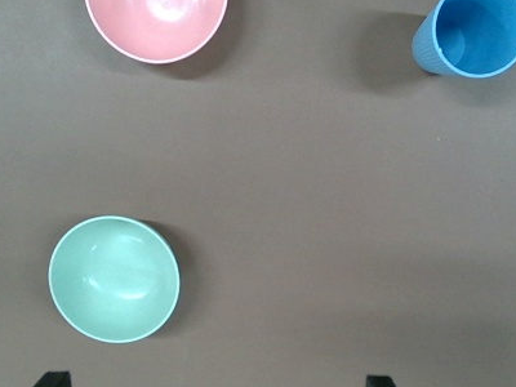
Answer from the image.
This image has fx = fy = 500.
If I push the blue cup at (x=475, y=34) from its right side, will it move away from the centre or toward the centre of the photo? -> toward the centre
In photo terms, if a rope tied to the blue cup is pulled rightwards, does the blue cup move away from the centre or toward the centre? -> away from the centre
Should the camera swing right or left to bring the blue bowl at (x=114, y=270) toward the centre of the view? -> left
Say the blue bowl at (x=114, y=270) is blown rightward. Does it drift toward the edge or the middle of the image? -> the middle
